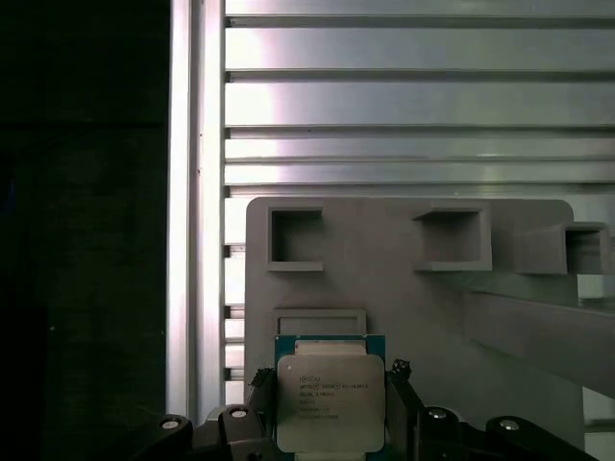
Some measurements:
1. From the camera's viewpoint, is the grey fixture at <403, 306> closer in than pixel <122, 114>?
Yes.
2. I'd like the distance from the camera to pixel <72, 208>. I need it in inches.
Roughly 42.7 inches.
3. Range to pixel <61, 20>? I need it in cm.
Roughly 111.4 centimetres.
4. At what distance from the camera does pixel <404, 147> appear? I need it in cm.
Roughly 26.0 centimetres.
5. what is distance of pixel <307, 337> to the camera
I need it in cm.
Roughly 16.1 centimetres.
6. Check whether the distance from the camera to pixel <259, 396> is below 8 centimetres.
No.
